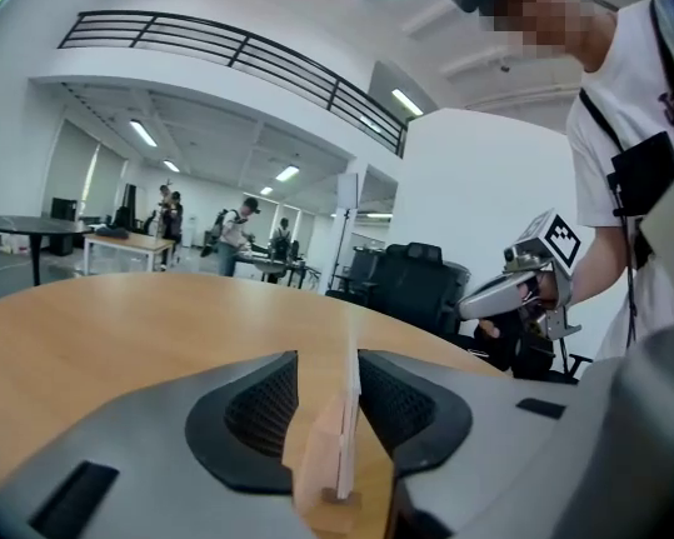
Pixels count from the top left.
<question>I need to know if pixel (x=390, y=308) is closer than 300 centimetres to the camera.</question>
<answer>Yes</answer>
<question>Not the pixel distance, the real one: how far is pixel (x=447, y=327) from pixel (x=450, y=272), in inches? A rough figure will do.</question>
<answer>18 inches</answer>
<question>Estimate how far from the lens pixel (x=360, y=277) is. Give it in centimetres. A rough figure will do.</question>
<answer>224 centimetres</answer>
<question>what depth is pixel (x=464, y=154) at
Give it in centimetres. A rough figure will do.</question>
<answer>205 centimetres</answer>
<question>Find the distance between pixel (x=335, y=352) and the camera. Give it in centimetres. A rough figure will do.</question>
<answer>33 centimetres</answer>
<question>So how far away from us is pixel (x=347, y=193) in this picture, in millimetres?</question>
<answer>1947 millimetres</answer>
